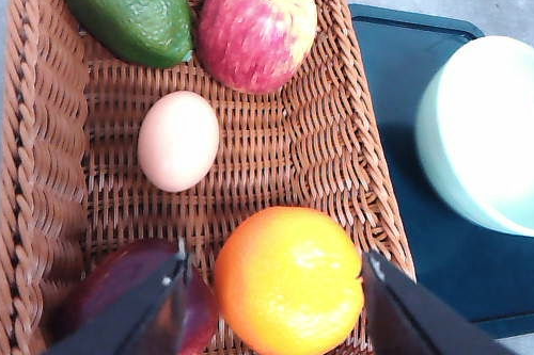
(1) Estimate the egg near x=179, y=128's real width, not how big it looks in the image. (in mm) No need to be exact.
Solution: The egg near x=179, y=128: about 43 mm.
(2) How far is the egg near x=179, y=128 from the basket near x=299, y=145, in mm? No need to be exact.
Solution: It comes to 93 mm.
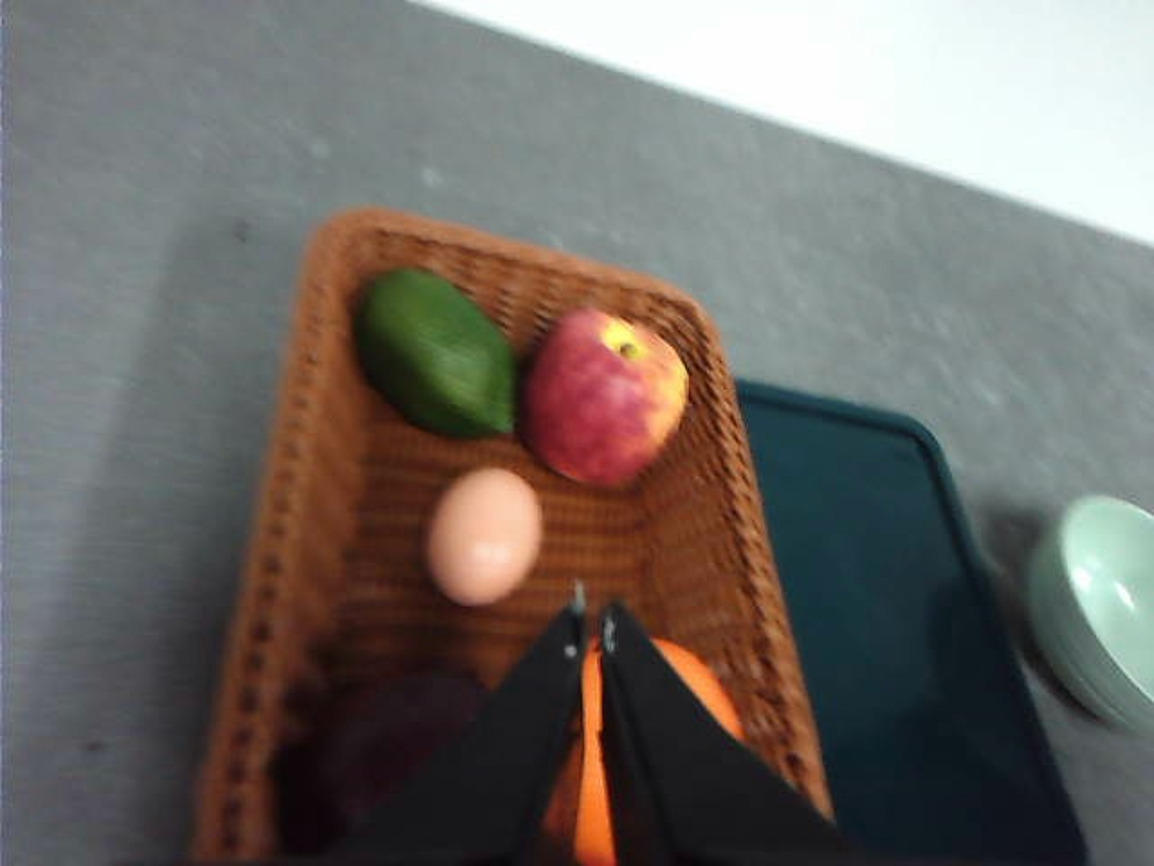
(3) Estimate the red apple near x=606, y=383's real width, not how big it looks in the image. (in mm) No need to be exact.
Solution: The red apple near x=606, y=383: about 66 mm.
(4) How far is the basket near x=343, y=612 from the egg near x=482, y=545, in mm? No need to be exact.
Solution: It comes to 59 mm.
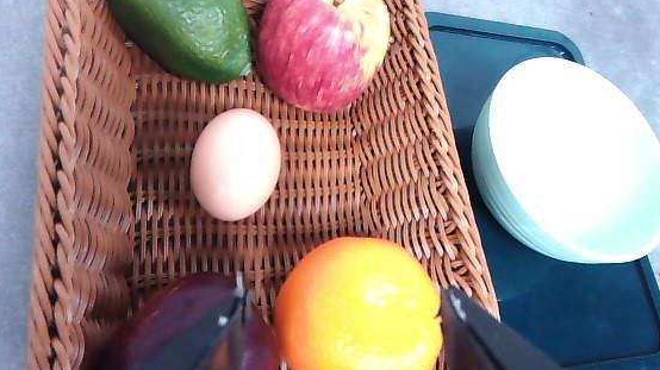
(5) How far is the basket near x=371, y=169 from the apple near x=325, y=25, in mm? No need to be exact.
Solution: It comes to 93 mm.
